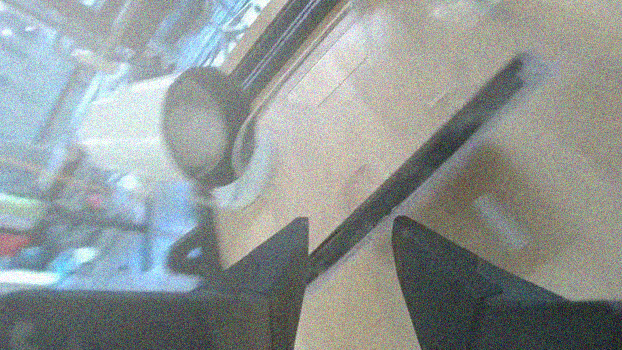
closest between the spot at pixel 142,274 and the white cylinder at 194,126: The white cylinder at 194,126.
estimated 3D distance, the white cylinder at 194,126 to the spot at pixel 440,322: 27.3 cm.
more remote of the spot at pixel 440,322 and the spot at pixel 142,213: The spot at pixel 142,213.
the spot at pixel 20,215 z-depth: 171.7 cm.
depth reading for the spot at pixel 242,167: 32.0 cm.
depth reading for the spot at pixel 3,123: 256.1 cm.
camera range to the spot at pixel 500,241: 18.9 cm.
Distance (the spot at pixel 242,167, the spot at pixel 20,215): 209.2 cm.
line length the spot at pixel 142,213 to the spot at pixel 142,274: 59.3 cm.
